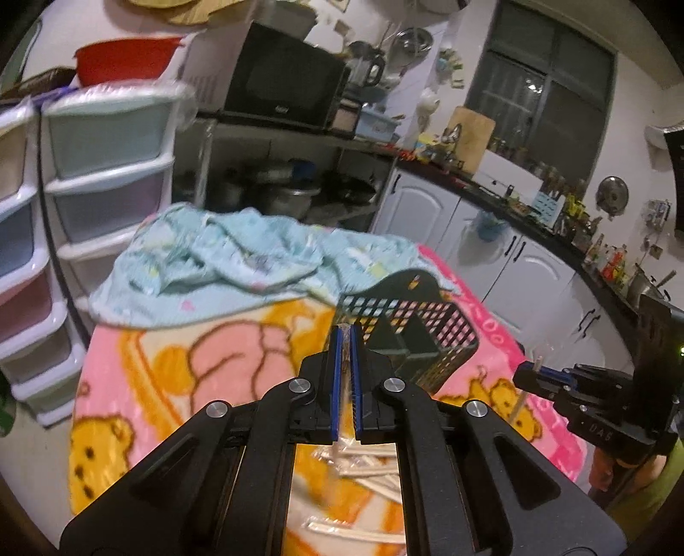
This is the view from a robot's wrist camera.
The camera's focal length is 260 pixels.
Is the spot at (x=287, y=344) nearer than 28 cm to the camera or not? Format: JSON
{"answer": false}
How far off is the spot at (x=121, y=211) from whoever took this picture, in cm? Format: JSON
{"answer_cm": 44.8}
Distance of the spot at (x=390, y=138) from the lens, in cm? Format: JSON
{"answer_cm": 140.0}
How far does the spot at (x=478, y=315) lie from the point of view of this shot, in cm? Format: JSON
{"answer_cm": 55.9}
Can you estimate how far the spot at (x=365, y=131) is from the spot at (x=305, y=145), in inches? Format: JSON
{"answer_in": 13.7}
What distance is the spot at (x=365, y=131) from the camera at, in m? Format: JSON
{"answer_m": 1.137}
